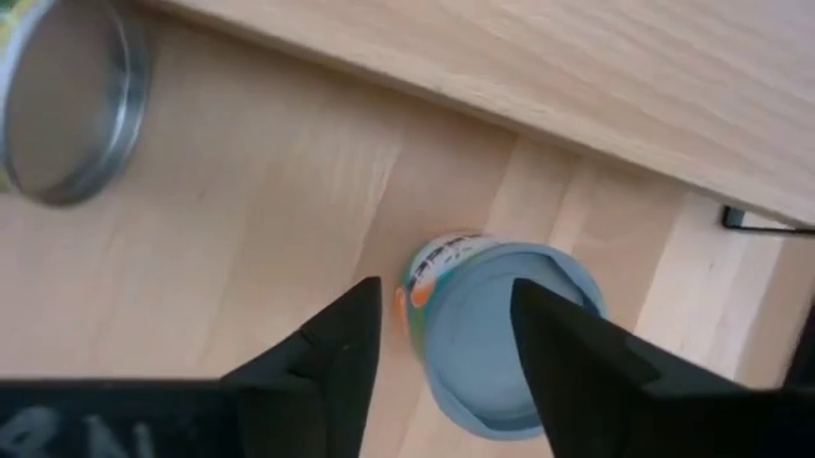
Q: How far ahead of the fingertips is the upright can at pixel (489, 332), measured along the gripper's pointing direction? No need to be exact. Reply in plain English.
A: About 2 centimeters, forward only.
Q: Follow the gripper's pointing line: does it get within 1.4 centimeters of the upright can at pixel (489, 332)?
A: no
